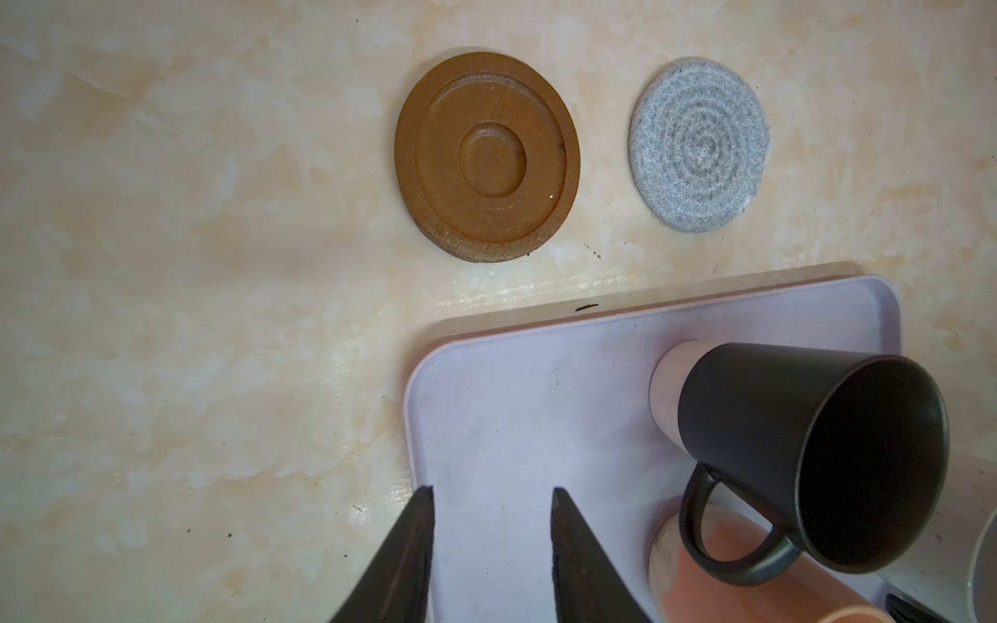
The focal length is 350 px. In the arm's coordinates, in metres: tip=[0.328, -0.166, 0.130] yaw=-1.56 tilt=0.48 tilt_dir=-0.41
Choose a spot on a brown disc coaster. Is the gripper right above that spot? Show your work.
Brown disc coaster: pixel (486, 139)
Spot straight below the gripper: (447, 390)
Gap right in the image ≈ 0.022 m
Gap up in the image ≈ 0.138 m
Image right, in the arm's axes = (cos(yaw), sin(yaw)) = (cos(-1.56), sin(-1.56)) = (0.011, -1.000)
Image up, in the arm's axes = (-sin(yaw), cos(yaw)) = (1.000, 0.011)
Move = gap right · image right + gap up · image up = 0.022 · (0.011, -1.000) + 0.138 · (1.000, 0.011) = (0.138, -0.020) m
Target = tip + move = (0.328, -0.166) + (0.138, -0.020) = (0.466, -0.186) m
Length of the move = √(0.138² + (-0.020)²) = 0.139 m
Lined up (within 0.02 m)? 0.139 ≥ 0.02, so no
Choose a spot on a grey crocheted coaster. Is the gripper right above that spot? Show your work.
Grey crocheted coaster: pixel (697, 126)
Spot straight below the gripper: (447, 390)
Gap right in the image ≈ 0.166 m
Gap up in the image ≈ 0.158 m
Image right, in the arm's axes = (cos(yaw), sin(yaw)) = (cos(-1.56), sin(-1.56)) = (0.011, -1.000)
Image up, in the arm's axes = (-sin(yaw), cos(yaw)) = (1.000, 0.011)
Move = gap right · image right + gap up · image up = 0.166 · (0.011, -1.000) + 0.158 · (1.000, 0.011) = (0.160, -0.164) m
Target = tip + move = (0.328, -0.166) + (0.160, -0.164) = (0.488, -0.330) m
Length of the move = √(0.160² + (-0.164)²) = 0.229 m
Lined up (within 0.02 m)? 0.229 ≥ 0.02, so no
